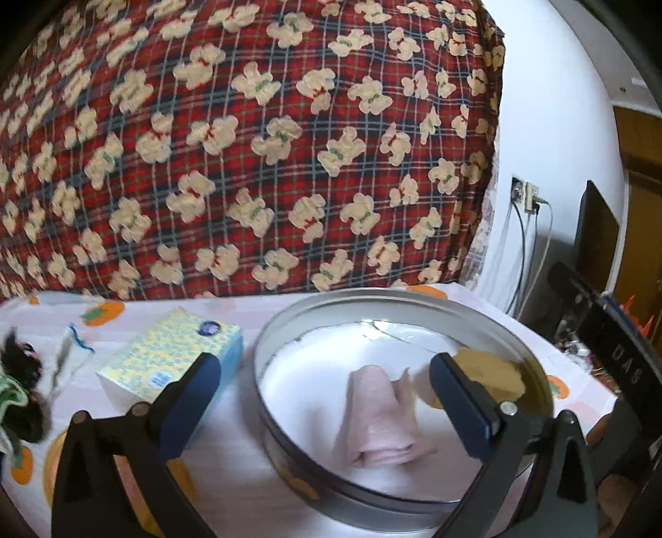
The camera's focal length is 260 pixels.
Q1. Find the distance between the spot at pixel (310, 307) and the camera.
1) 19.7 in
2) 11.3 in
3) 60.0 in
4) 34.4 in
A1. 2) 11.3 in

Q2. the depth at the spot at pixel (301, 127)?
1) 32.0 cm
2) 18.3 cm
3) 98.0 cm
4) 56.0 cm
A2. 1) 32.0 cm

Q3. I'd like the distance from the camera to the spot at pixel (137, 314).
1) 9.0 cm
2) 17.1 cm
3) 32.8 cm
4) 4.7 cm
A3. 3) 32.8 cm

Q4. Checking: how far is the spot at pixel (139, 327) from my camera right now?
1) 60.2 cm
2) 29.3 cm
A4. 2) 29.3 cm

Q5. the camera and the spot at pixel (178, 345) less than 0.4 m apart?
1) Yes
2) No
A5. 1) Yes

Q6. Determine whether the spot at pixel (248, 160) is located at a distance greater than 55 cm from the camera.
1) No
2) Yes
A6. 1) No

